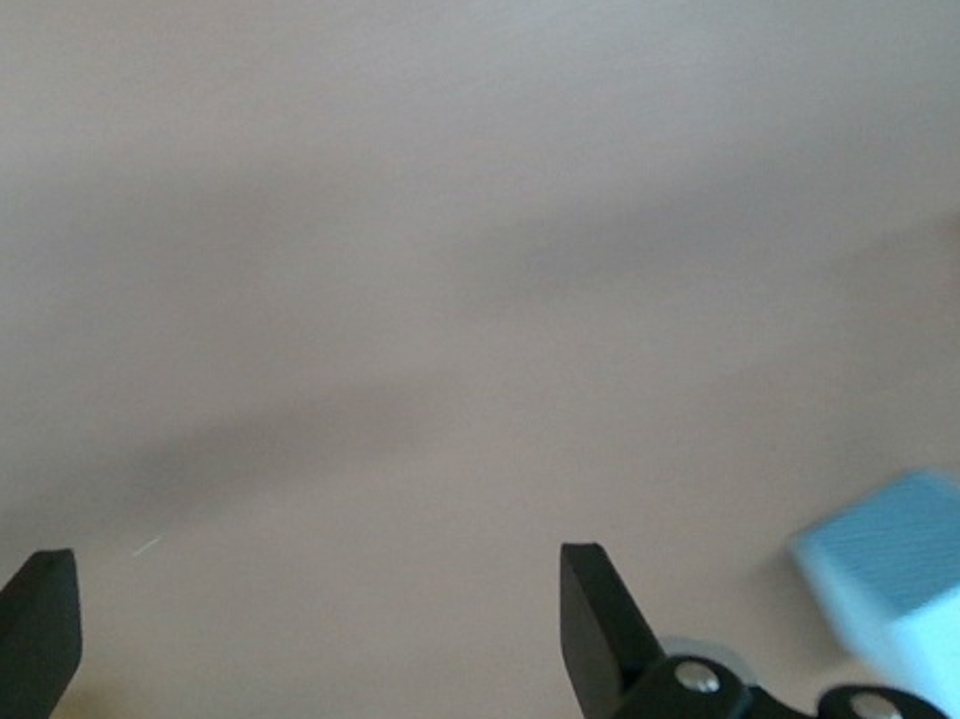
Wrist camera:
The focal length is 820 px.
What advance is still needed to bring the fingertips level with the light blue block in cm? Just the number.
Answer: 13.1
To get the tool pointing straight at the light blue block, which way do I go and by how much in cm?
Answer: 21.9 right, then 7.4 down
